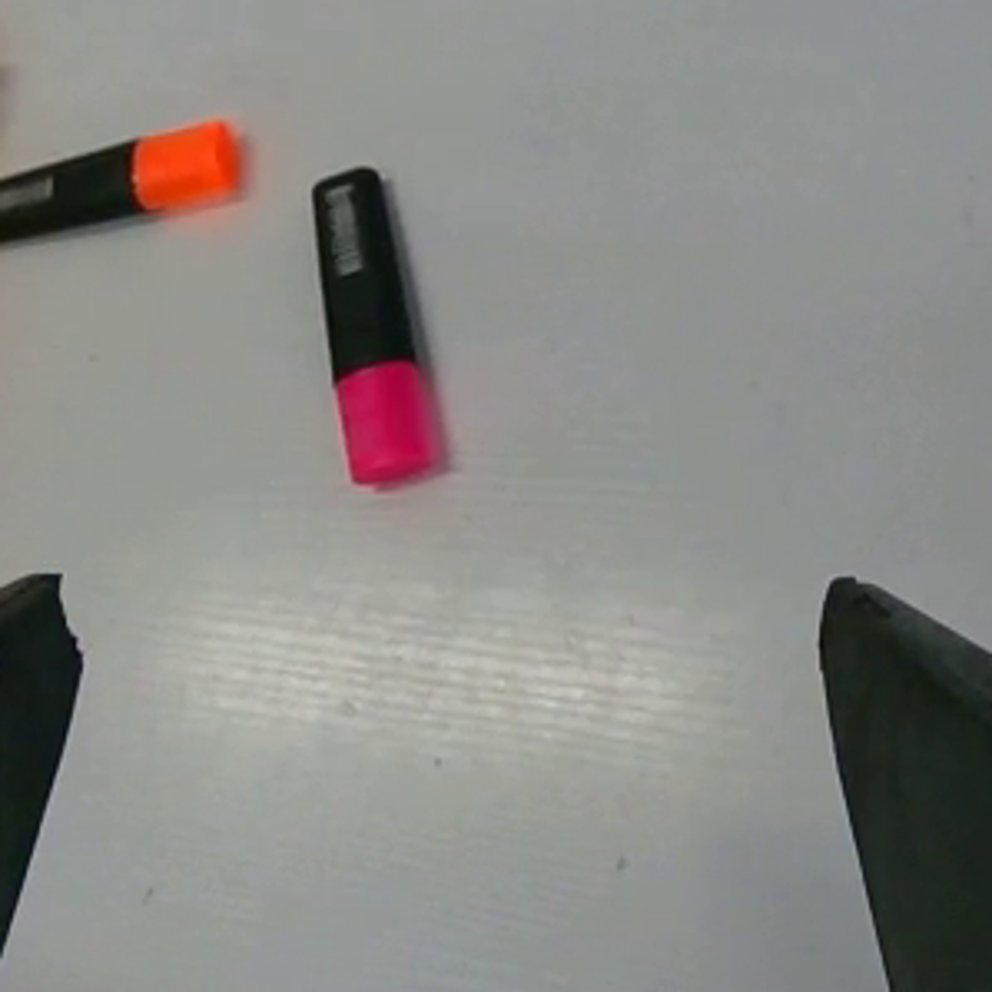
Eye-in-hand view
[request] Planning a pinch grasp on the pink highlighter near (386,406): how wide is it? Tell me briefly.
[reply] From the image, the width of the pink highlighter near (386,406) is estimated at 1.1 inches.
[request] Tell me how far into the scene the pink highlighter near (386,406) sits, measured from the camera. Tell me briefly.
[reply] The pink highlighter near (386,406) sits 15.5 inches from the camera.
